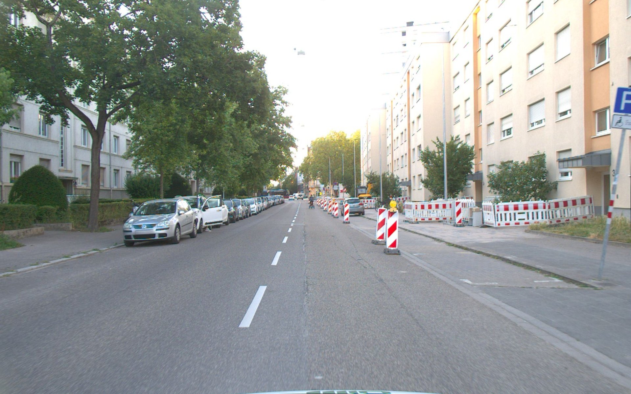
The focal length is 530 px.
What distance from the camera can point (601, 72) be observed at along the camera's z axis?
2212 cm

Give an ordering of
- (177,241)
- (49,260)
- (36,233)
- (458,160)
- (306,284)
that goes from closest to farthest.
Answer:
(306,284) < (49,260) < (177,241) < (36,233) < (458,160)

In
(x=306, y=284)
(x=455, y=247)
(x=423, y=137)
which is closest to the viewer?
(x=306, y=284)

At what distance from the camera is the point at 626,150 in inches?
777

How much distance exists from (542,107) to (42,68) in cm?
2369

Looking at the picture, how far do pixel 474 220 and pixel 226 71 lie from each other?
13.6m

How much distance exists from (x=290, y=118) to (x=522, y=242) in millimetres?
59589

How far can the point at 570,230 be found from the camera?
18153mm

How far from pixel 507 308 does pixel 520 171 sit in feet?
67.1

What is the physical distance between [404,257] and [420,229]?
1004cm

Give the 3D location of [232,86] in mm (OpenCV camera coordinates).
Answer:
(-3507, -4078, 21138)

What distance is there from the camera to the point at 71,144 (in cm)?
4048

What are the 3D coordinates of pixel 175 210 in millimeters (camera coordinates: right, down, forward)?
(-5018, 544, 18297)

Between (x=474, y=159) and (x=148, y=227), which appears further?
(x=474, y=159)

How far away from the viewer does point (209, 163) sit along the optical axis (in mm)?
47440

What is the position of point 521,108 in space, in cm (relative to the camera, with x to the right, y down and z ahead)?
(1167, -470, 3083)

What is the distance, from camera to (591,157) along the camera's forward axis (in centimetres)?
2077

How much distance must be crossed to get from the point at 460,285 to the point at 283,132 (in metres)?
64.9

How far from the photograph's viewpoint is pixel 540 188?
84.3 feet

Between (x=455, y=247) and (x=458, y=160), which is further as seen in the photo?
(x=458, y=160)

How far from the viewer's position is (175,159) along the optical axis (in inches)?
1502

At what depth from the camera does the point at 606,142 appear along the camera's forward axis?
859 inches

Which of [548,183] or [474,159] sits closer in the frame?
[548,183]
